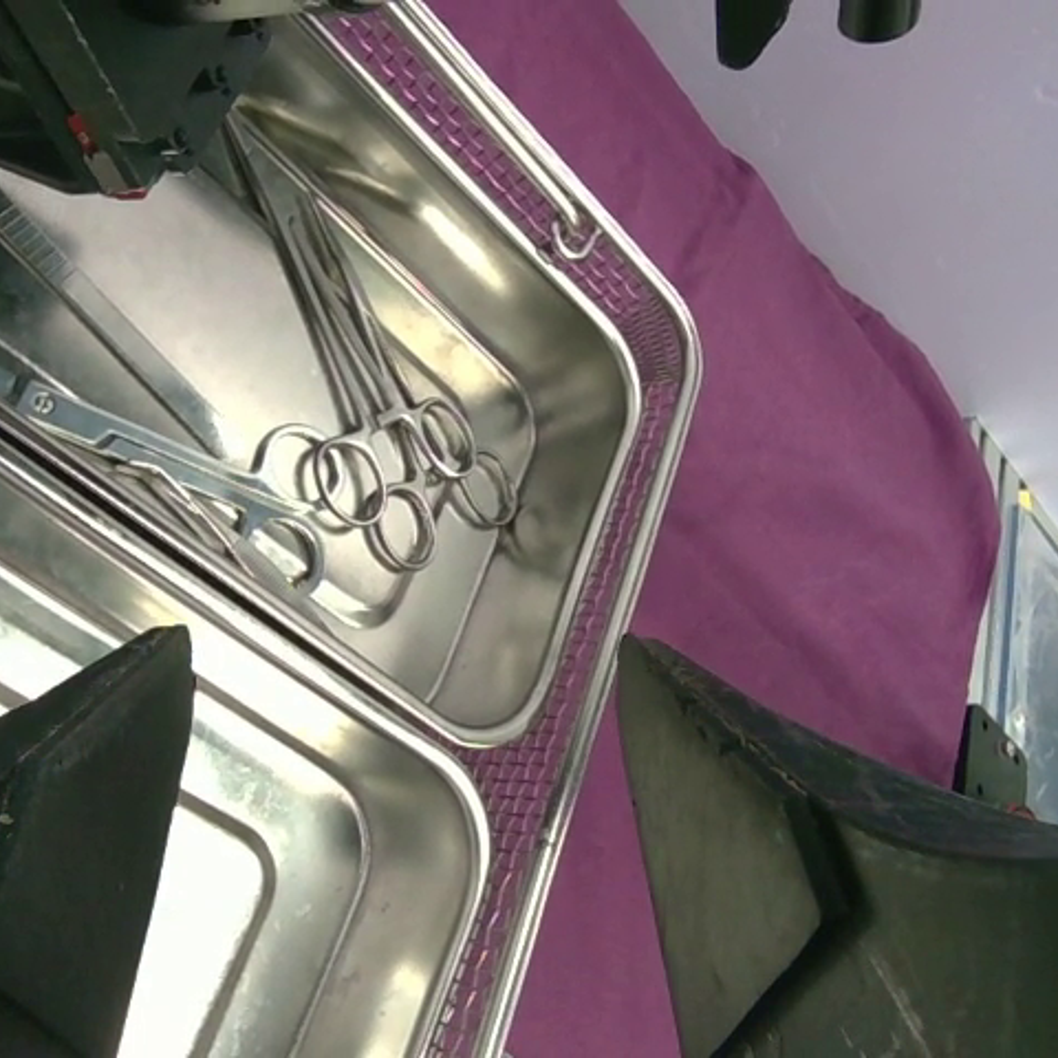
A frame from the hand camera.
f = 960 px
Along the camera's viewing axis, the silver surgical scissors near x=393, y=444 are 0.315 m out.
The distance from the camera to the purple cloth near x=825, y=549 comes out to 0.481 m.
